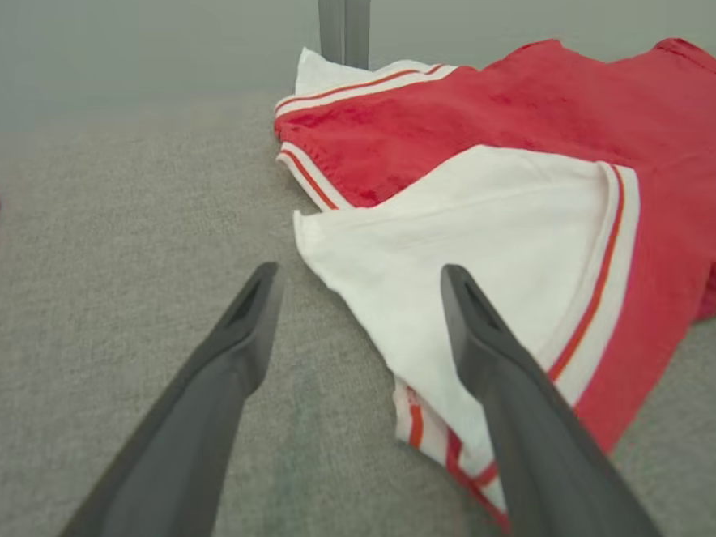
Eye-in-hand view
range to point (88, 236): 18.9 cm.
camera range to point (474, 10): 61.7 cm.
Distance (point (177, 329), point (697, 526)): 18.6 cm.
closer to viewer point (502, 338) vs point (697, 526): Point (502, 338).
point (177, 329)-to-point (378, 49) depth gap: 46.2 cm.
